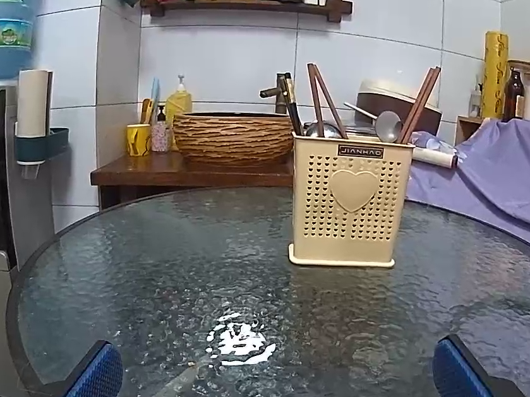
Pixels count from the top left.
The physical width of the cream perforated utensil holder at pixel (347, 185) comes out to 13 cm.
